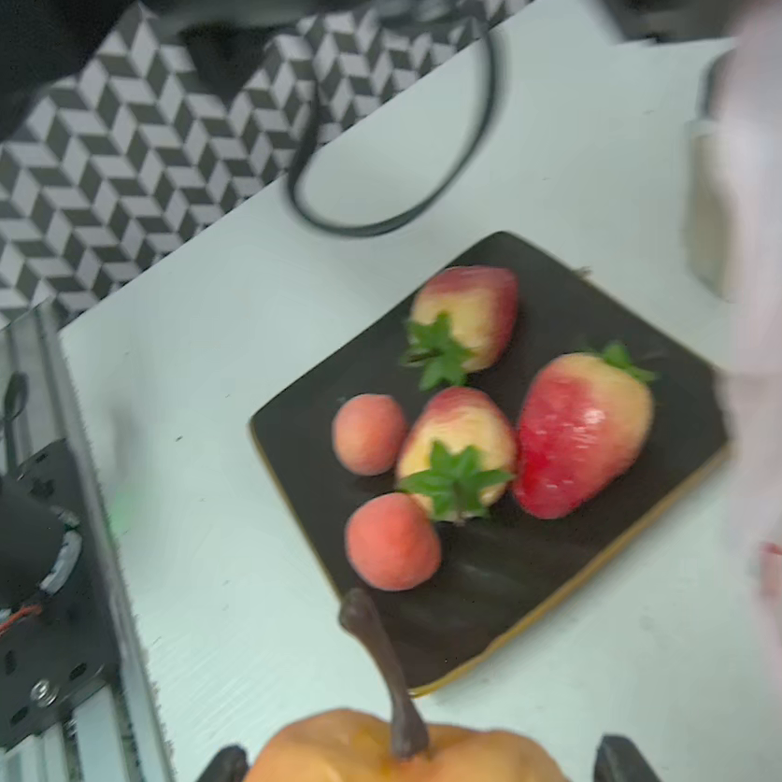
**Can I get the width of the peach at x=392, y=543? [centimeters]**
3.9 centimeters.

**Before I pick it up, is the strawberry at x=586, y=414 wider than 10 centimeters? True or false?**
False.

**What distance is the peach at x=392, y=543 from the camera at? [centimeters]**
26.8 centimeters.

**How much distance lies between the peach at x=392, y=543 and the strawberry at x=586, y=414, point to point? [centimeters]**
9.7 centimeters.

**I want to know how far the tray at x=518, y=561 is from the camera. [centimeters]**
28.0 centimeters.

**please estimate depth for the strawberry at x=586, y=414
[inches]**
10.6 inches.

